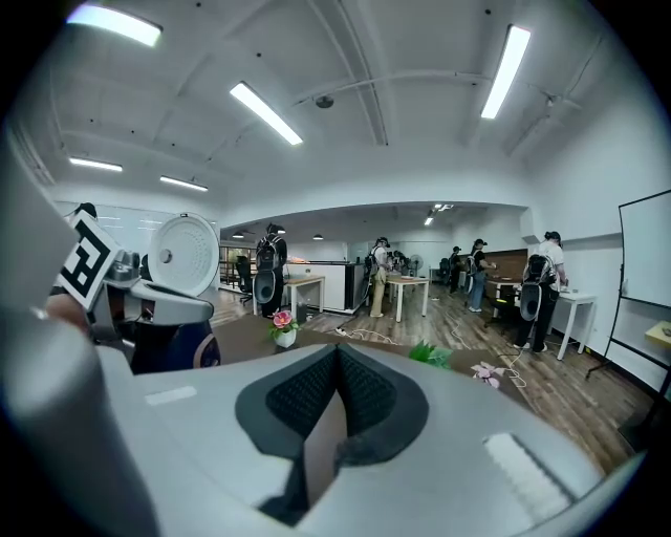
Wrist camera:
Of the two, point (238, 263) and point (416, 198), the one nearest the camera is point (416, 198).
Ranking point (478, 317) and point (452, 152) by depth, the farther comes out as point (478, 317).
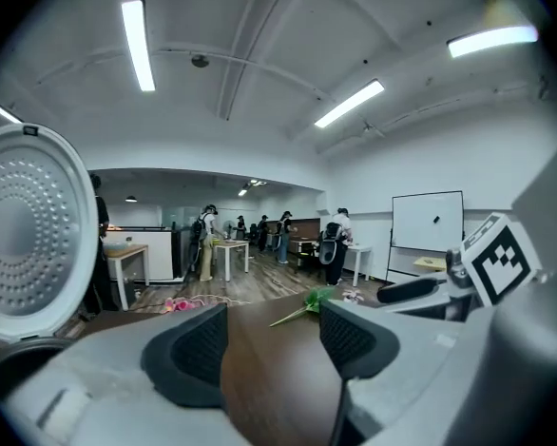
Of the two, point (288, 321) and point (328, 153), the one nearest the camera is point (288, 321).
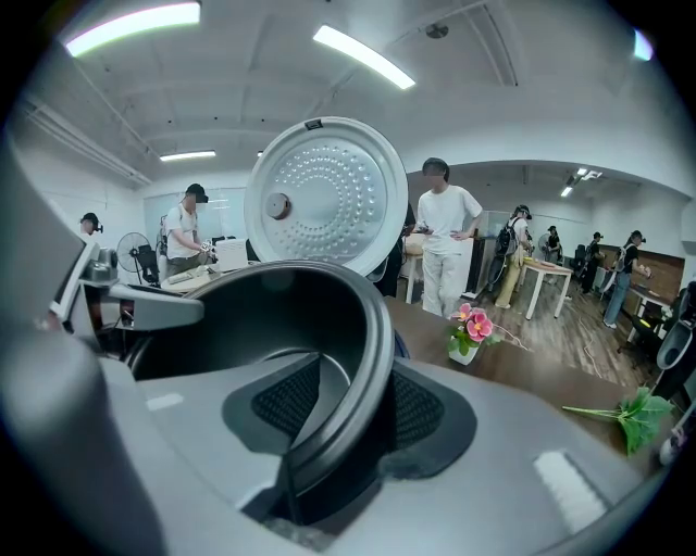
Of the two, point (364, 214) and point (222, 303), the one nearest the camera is point (222, 303).
